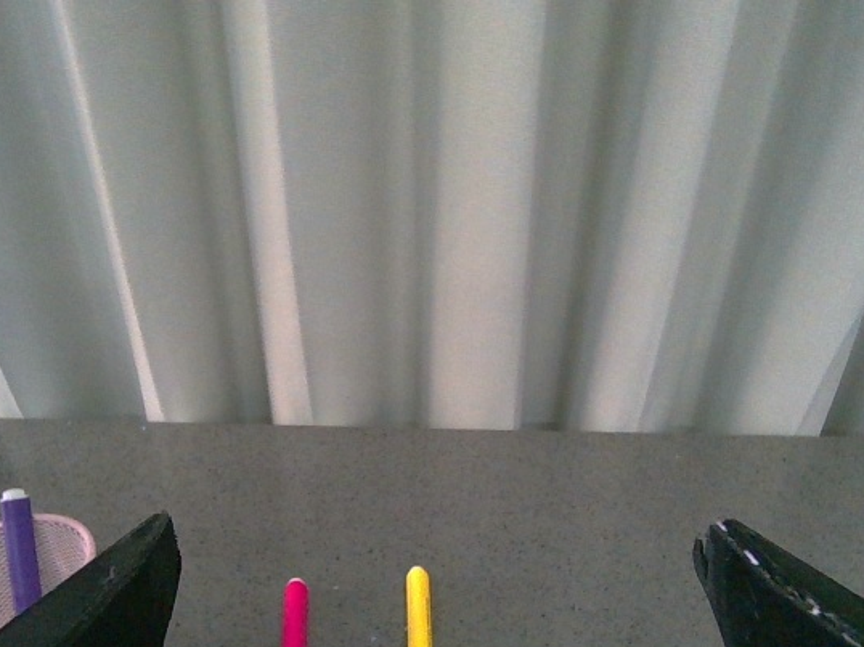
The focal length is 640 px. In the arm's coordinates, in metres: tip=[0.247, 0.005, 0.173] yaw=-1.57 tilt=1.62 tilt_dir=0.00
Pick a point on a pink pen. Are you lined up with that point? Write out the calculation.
Pink pen: pixel (293, 642)
Spot straight below the gripper: below the picture
Gap right in the picture ≈ -0.072 m
Gap up in the picture ≈ 0.214 m
Picture right, in the arm's axes = (cos(yaw), sin(yaw)) = (cos(-1.57), sin(-1.57)) = (0.001, -1.000)
Picture up, in the arm's axes = (-sin(yaw), cos(yaw)) = (1.000, 0.001)
Move = gap right * picture right + gap up * picture up = -0.072 * (0.001, -1.000) + 0.214 * (1.000, 0.001) = (0.214, 0.072) m
Goal = tip + move = (0.247, 0.005) + (0.214, 0.072) = (0.461, 0.077) m
Length of the move = sqrt(0.214^2 + 0.072^2) = 0.226 m
Lined up (within 0.02 m)? 0.226 >= 0.02, so no
